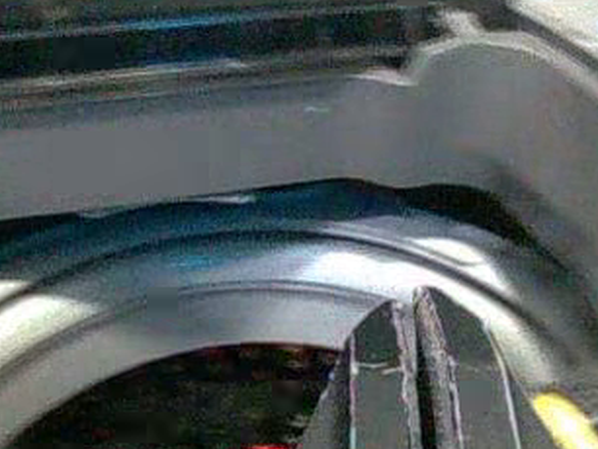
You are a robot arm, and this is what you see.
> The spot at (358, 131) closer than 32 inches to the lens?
yes
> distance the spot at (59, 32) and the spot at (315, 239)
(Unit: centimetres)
About 21.0 centimetres apart.
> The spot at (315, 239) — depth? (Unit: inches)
It's roughly 21.1 inches from the lens.
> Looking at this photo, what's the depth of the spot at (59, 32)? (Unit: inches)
It's roughly 16.7 inches from the lens.
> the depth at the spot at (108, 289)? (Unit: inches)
Close to 20.5 inches.
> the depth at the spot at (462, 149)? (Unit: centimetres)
Estimated at 47.3 centimetres.
